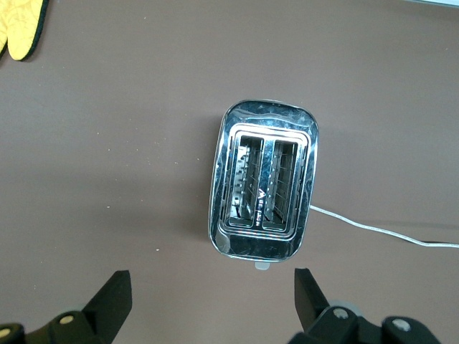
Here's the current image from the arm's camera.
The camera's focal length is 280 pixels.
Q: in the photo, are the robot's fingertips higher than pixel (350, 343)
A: Yes.
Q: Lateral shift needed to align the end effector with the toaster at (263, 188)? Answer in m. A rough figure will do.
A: Looks like 0.06 metres to the right.
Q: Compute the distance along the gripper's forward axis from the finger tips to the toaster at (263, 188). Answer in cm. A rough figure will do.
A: Still 26 centimetres.
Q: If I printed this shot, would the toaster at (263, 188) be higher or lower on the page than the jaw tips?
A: In the shot, the toaster at (263, 188) appears higher than the jaw tips.
